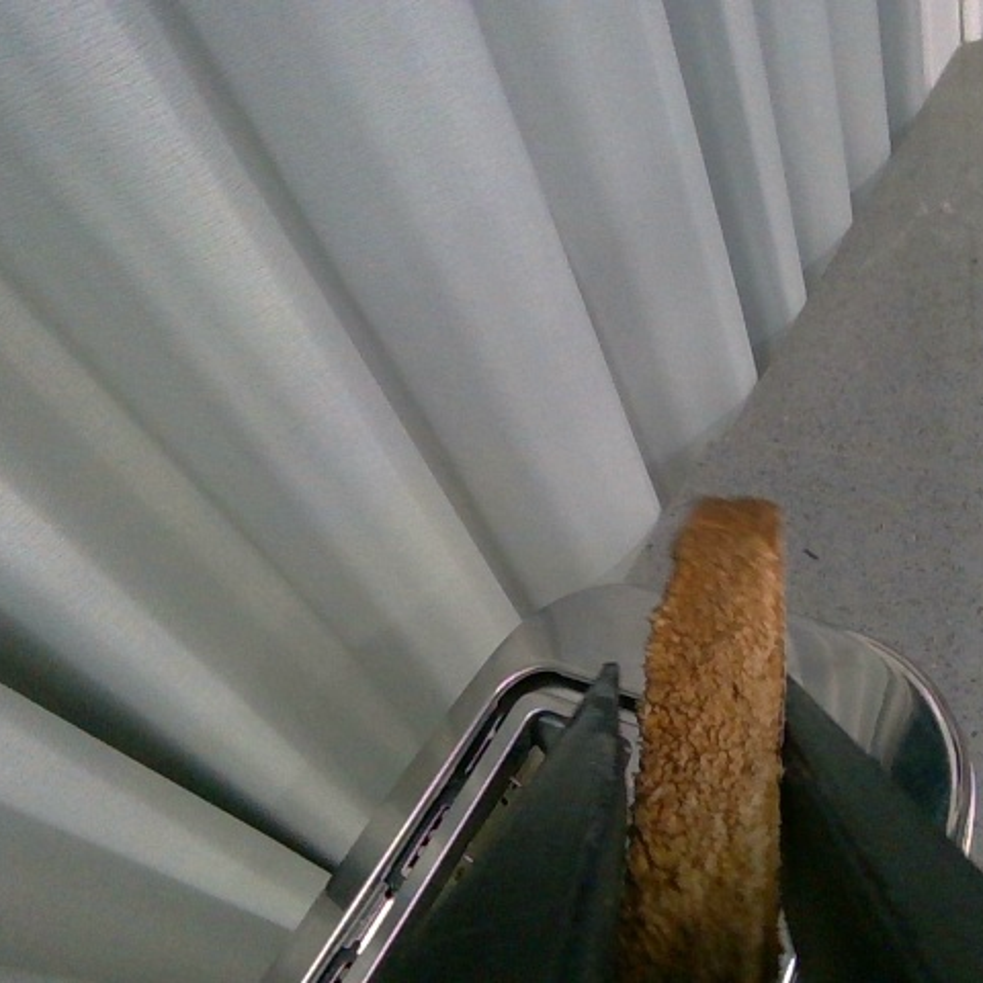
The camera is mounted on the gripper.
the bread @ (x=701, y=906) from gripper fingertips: 2.8 cm
